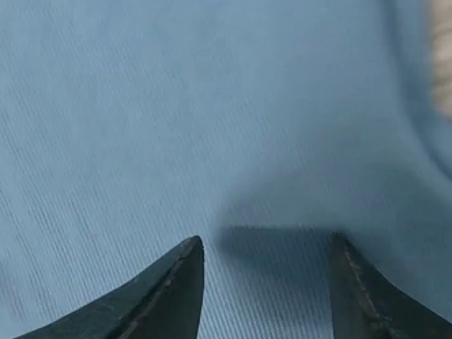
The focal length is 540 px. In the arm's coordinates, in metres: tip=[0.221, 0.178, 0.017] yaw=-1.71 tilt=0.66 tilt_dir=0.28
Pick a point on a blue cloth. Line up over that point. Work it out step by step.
Blue cloth: pixel (105, 61)
Going straight down, the gripper lands at: (275, 243)
Gap right in the picture ≈ -0.052 m
Gap up in the picture ≈ 0.051 m
Picture right, in the arm's axes = (cos(yaw), sin(yaw)) = (cos(-1.71), sin(-1.71)) = (-0.139, -0.990)
Picture up, in the arm's axes = (-sin(yaw), cos(yaw)) = (0.990, -0.139)
Move = gap right * picture right + gap up * picture up = -0.052 * (-0.139, -0.990) + 0.051 * (0.990, -0.139) = (0.058, 0.044) m
Goal = tip + move = (0.221, 0.178) + (0.058, 0.044) = (0.279, 0.222) m
Distance to move = sqrt(0.058^2 + 0.044^2) = 0.073 m
Lined up already (within 0.02 m)? 0.073 >= 0.02, so no
